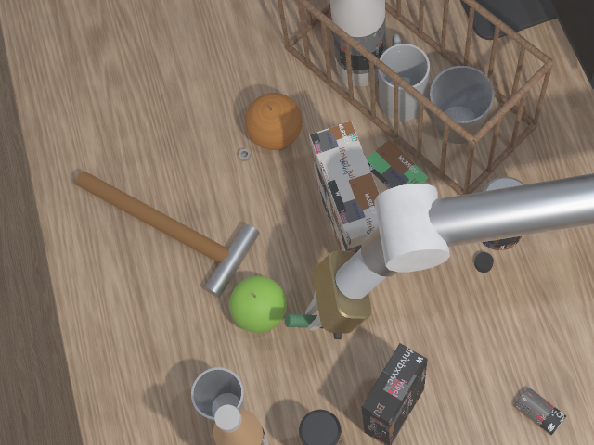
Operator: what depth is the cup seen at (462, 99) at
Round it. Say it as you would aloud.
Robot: one hundred seventy-four centimetres
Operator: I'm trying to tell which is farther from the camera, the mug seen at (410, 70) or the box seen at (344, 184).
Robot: the mug
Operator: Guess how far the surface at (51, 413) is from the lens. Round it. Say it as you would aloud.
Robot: two hundred forty-eight centimetres
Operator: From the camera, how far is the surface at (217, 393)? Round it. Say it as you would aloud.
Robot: one hundred sixty-two centimetres
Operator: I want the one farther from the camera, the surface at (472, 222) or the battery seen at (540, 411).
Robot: the battery seen at (540, 411)
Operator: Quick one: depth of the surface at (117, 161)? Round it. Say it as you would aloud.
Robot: one hundred seventy-seven centimetres
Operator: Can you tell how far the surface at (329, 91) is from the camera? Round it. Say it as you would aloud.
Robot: one hundred seventy-nine centimetres
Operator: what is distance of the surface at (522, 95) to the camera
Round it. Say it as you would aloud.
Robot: one hundred fifty-four centimetres
